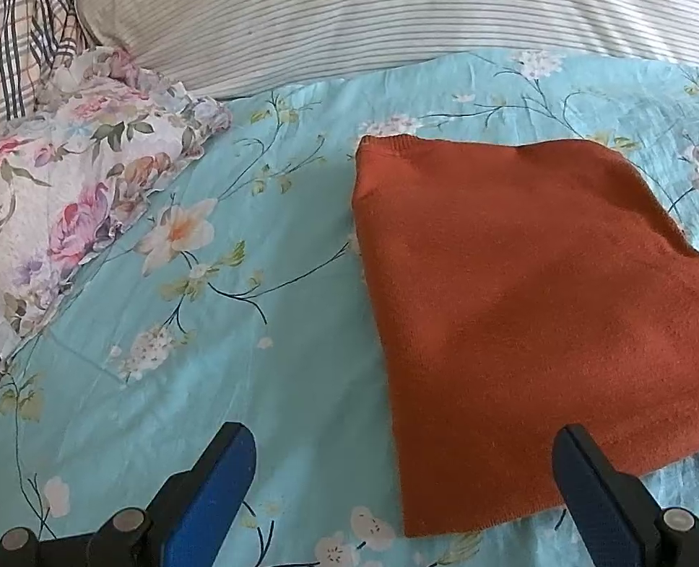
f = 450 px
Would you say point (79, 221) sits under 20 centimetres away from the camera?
no

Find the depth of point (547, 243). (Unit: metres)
0.272 metres

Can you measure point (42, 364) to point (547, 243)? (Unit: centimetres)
44.5 centimetres

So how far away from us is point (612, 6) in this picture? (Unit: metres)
0.446 metres

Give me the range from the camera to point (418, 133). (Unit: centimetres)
45.5 centimetres

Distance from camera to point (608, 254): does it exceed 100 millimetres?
yes

